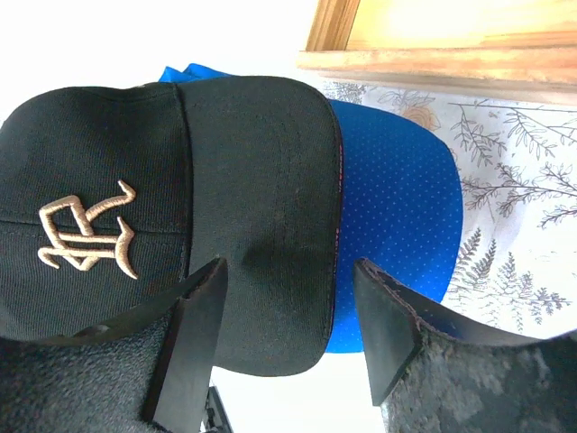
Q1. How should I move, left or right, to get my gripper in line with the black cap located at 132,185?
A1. left

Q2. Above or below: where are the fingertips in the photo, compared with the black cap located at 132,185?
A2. below

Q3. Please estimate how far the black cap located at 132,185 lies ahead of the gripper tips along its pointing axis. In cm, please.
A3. 3.9

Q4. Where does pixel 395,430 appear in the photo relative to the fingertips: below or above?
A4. below

